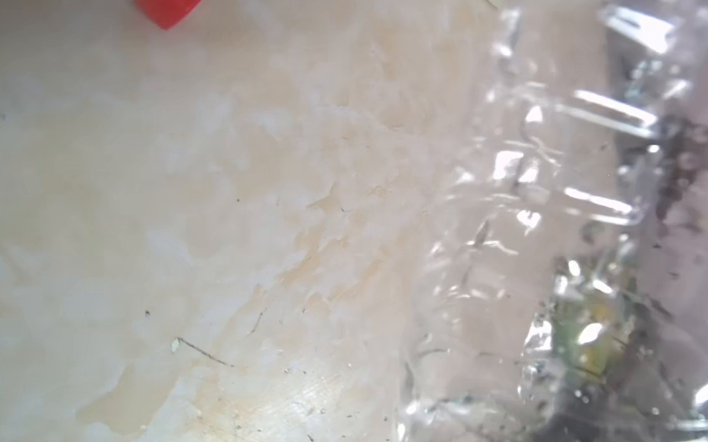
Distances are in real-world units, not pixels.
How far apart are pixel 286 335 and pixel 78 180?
12.8 cm

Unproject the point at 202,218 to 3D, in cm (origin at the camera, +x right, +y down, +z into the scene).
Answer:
(-7.9, 0.0, 26.7)

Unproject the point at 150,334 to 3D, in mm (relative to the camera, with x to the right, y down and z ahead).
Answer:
(-101, 57, 254)

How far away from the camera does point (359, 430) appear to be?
1.025 feet

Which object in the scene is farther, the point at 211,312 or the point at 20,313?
the point at 211,312

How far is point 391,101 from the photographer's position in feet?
1.085

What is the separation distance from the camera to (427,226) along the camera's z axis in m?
0.346

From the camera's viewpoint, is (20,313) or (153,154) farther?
(153,154)

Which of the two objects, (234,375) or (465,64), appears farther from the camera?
(465,64)

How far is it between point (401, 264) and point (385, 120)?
0.333 feet

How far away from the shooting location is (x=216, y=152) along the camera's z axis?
27.1 centimetres

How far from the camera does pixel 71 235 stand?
9.46 inches

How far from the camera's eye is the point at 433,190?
1.149ft

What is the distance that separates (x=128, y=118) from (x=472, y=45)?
0.263m

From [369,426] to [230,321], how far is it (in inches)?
5.03

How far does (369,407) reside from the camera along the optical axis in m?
0.317

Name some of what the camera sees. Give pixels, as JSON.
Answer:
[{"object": "clear bottle", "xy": [600, 286]}]

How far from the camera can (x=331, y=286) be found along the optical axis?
304 millimetres
